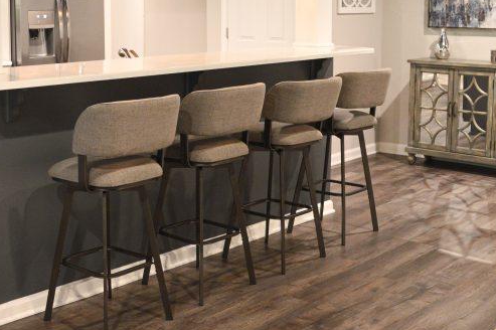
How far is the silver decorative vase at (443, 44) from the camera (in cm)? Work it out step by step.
Edges: (442, 29), (443, 59)
Physical size ≈ 27.7 cm
Apparent size = √((443 - 442)² + (59 - 29)²) = 30 px
Focal length ≈ 800 px
Depth = focal length · physical size / apparent size = 800 · 27.7 / 30 = 738.7 cm
